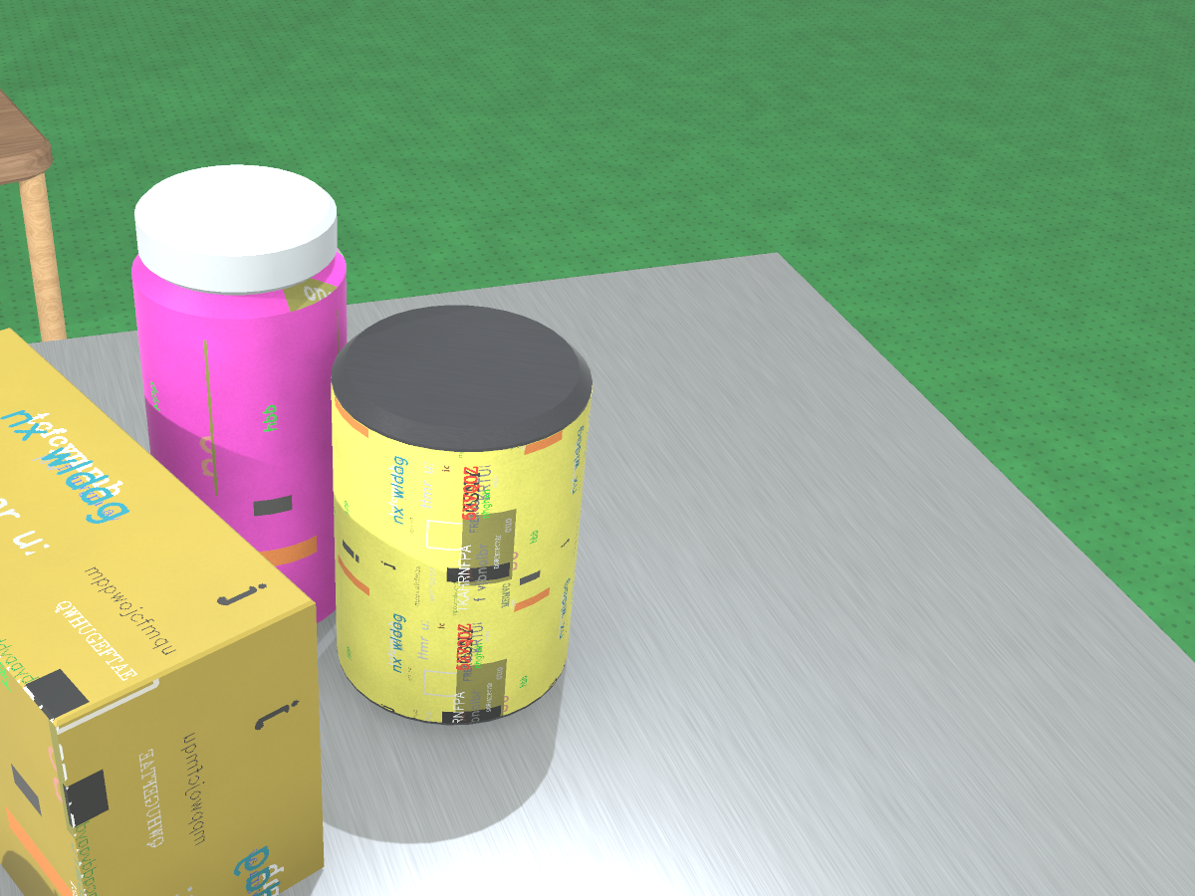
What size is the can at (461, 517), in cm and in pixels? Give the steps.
Actual size ≈ 12.6 cm
Endpoints: (461, 306), (461, 724)
Size in pixels = 724 − 306 = 418 px
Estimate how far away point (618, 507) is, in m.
0.565
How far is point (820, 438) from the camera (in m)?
0.614
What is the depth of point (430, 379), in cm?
42.2
